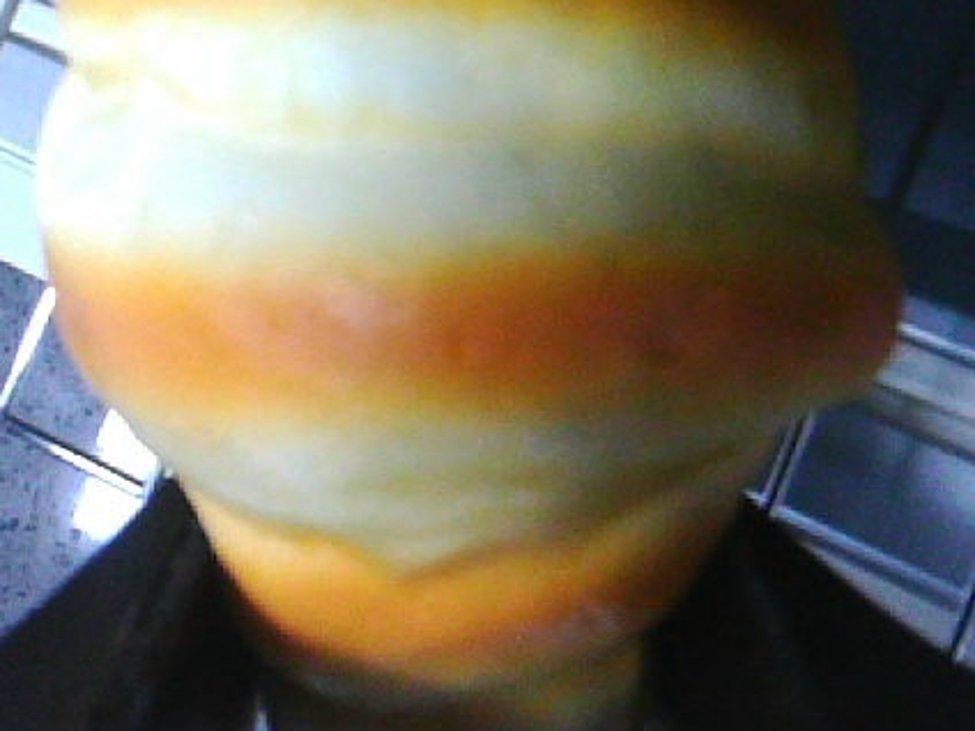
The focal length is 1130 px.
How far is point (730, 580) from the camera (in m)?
0.081
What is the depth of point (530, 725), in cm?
8.0
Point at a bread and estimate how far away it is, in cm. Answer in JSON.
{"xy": [465, 240], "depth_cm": 6.4}
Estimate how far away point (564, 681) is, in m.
0.078
